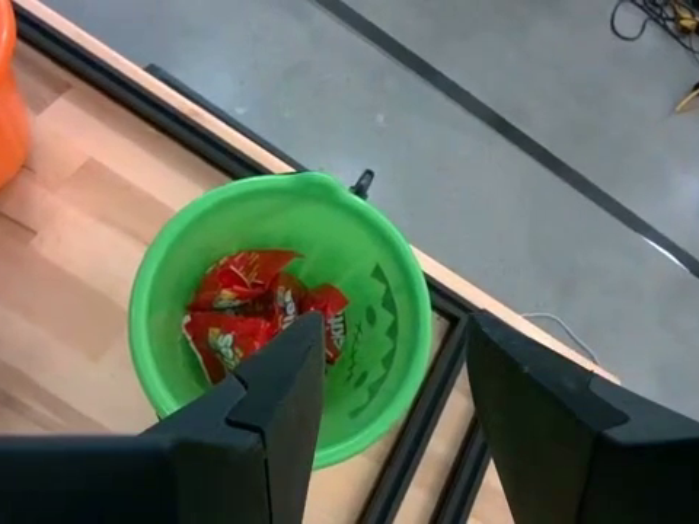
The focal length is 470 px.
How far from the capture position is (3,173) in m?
0.354

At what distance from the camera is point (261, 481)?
0.062 meters

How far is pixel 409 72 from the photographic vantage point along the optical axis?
1.618 meters

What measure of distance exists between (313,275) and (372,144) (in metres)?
1.182

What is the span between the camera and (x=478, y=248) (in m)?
1.468

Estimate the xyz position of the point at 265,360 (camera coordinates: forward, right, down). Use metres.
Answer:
(0.082, -0.014, 0.017)

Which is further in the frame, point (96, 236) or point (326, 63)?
point (326, 63)

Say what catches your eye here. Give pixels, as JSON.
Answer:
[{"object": "green pail", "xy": [281, 315]}]

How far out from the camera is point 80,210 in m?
0.387

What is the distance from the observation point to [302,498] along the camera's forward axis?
3.35 inches

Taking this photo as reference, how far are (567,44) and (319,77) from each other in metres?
1.076

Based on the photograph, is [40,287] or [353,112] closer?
[40,287]

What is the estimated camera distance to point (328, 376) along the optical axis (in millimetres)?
361

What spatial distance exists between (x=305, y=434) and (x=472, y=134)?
5.397 feet

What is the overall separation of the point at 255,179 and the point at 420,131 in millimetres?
1349

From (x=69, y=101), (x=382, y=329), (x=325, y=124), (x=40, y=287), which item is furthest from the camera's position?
(x=325, y=124)

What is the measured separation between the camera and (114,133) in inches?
16.28

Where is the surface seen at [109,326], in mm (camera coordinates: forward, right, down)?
(367, -182, 49)
